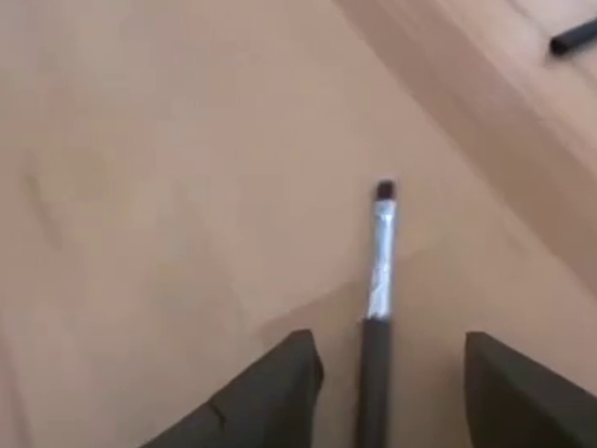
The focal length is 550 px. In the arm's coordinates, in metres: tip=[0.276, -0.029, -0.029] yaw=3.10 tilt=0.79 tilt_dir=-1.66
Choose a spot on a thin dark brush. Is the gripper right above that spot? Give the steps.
Thin dark brush: pixel (378, 279)
Where the gripper would land: (391, 357)
Offset right in the image: about -0.003 m
Offset up in the image: about 0.012 m
Image right, in the arm's axes = (cos(yaw), sin(yaw)) = (cos(3.10), sin(3.10)) = (-0.999, 0.042)
Image up, in the arm's axes = (-sin(yaw), cos(yaw)) = (-0.042, -0.999)
Move = offset right * image right + offset up * image up = -0.003 * (-0.999, 0.042) + 0.012 * (-0.042, -0.999) = (0.002, -0.012) m
New position = tip + move = (0.276, -0.029) + (0.002, -0.012) = (0.278, -0.041) m
Distance to move = sqrt(0.002^2 + (-0.012)^2) = 0.012 m
Lined up (within 0.02 m)? 0.012 < 0.02, so yes
